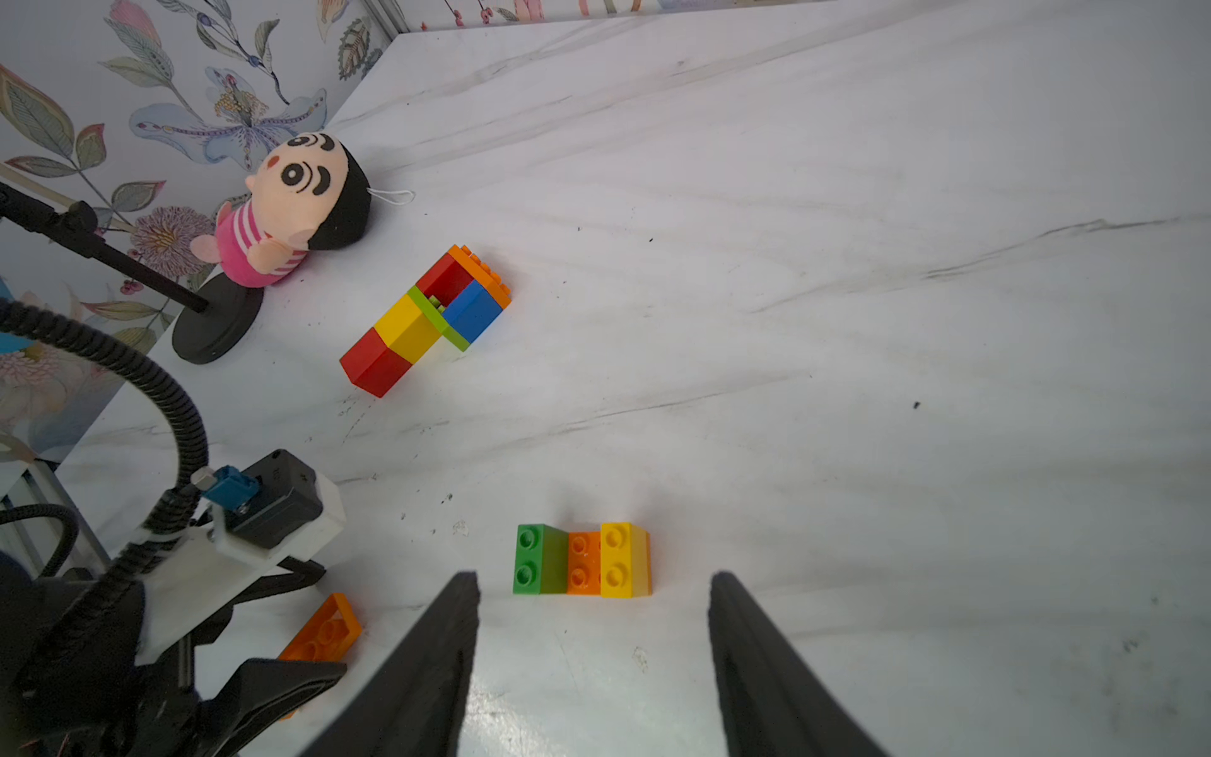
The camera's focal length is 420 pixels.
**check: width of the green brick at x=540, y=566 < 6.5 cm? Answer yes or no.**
Yes

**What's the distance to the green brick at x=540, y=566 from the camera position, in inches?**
8 in

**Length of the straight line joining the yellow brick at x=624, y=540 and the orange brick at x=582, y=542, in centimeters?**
4 cm

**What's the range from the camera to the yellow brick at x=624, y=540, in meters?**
0.21 m

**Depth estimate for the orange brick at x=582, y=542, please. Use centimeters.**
24 cm

